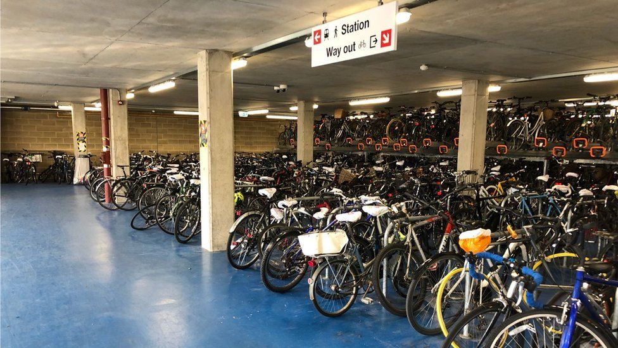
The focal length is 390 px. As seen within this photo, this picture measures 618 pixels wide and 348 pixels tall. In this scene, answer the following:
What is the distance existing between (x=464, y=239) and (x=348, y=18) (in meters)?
1.79

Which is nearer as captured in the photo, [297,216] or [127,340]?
[127,340]

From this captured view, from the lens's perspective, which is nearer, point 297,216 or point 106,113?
point 297,216

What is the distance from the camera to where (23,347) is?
2812 mm

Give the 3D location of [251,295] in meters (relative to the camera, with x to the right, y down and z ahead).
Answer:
(-0.56, 1.17, 3.81)

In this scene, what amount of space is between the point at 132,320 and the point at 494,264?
284cm

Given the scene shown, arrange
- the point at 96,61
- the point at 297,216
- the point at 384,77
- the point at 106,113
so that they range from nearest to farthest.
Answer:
1. the point at 297,216
2. the point at 96,61
3. the point at 384,77
4. the point at 106,113

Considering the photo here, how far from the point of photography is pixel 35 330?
10.1 feet

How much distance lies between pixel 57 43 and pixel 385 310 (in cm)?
476

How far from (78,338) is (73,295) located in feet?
3.13

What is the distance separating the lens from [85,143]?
1242 cm

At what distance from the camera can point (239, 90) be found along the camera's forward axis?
9.24m

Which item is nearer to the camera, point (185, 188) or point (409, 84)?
point (185, 188)

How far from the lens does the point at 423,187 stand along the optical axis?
7.09m

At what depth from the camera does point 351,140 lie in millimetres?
12977

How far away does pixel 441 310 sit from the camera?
2.74 meters

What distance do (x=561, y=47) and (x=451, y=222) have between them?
9.32 feet

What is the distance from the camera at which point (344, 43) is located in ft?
9.85

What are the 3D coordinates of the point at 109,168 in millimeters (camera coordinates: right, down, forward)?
(-4620, -118, 9102)

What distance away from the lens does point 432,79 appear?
7281 mm

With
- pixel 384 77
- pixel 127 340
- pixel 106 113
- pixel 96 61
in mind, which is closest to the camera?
pixel 127 340

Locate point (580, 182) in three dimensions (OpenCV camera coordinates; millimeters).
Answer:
(5493, 179, 7941)

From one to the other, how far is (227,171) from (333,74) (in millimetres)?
2770
